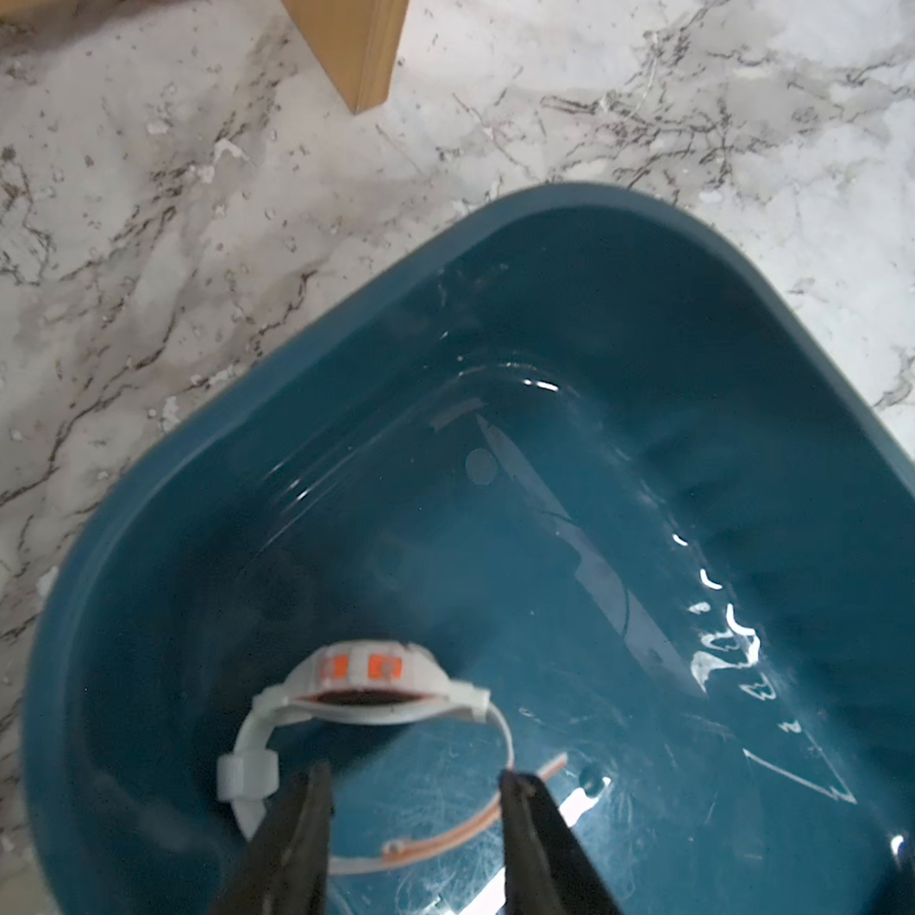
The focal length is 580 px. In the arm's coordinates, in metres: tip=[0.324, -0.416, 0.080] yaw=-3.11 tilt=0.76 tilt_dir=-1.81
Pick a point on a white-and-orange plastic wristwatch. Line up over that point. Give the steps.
White-and-orange plastic wristwatch: pixel (372, 687)
Going straight down, the gripper lands at: (356, 741)
Gap right in the picture ≈ -0.001 m
Gap up in the picture ≈ 0.014 m
Picture right, in the arm's axes = (cos(yaw), sin(yaw)) = (cos(-3.11), sin(-3.11)) = (-1.000, -0.032)
Picture up, in the arm's axes = (-sin(yaw), cos(yaw)) = (0.032, -1.000)
Move = gap right · picture right + gap up · picture up = -0.001 · (-1.000, -0.032) + 0.014 · (0.032, -1.000) = (0.001, -0.014) m
New position = tip + move = (0.324, -0.416) + (0.001, -0.014) = (0.325, -0.430) m
Length of the move = √(0.001² + (-0.014)²) = 0.014 m
Lined up already (within 0.02 m)? 0.014 < 0.02, so yes
